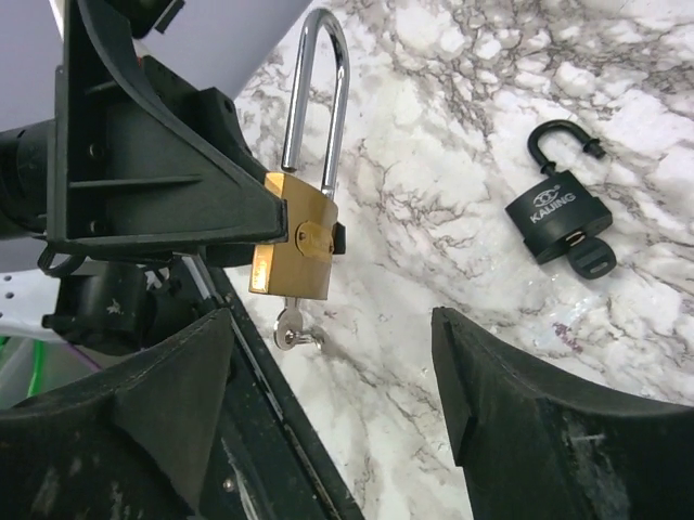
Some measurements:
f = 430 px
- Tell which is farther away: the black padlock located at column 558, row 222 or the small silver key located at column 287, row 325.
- the black padlock
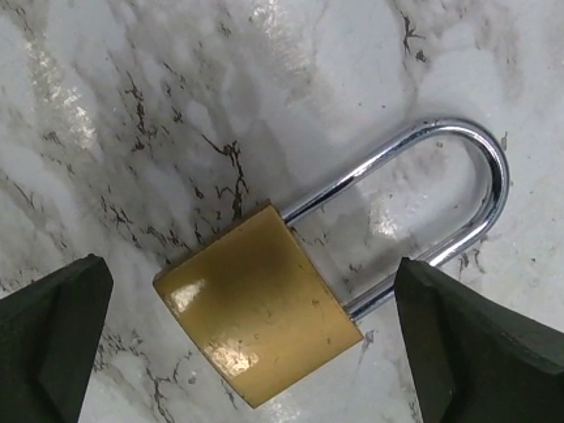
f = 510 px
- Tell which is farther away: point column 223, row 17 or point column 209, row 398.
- point column 209, row 398
